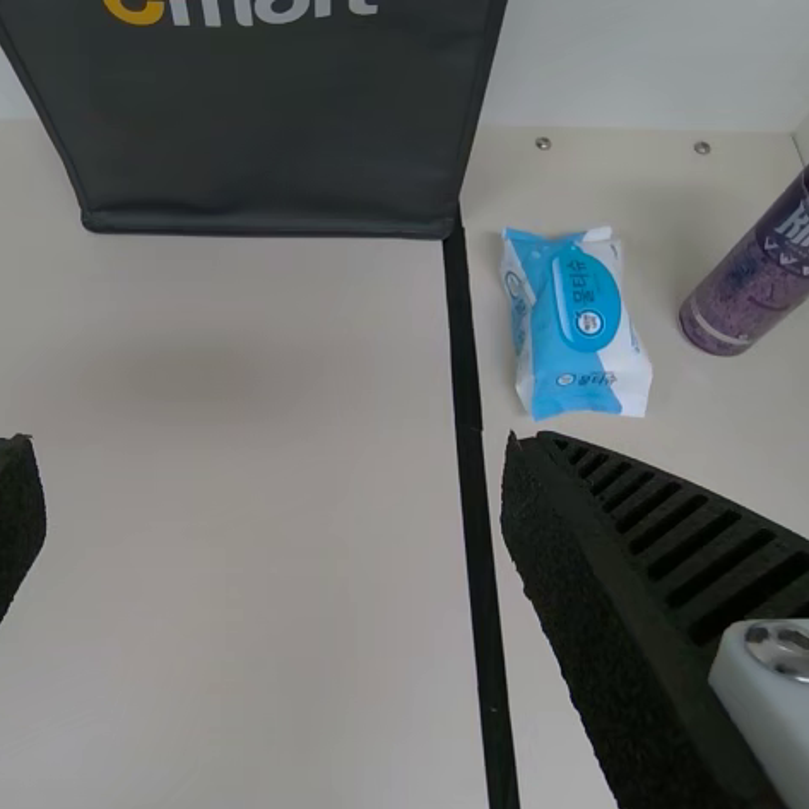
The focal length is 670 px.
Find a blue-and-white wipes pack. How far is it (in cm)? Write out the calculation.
Location: (584, 360)
Endpoints: (565, 236), (588, 409)
Size in the image = √((588 − 565)² + (409 − 236)²) = 175 px
Actual size ≈ 12.5 cm
Depth = focal length × actual size ÷ size in the image = 670 × 12.5 ÷ 175 = 47.9 cm
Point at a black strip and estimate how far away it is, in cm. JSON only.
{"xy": [459, 295], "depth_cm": 51.6}
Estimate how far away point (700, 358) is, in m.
0.497
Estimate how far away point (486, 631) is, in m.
0.413
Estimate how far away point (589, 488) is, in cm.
9.6
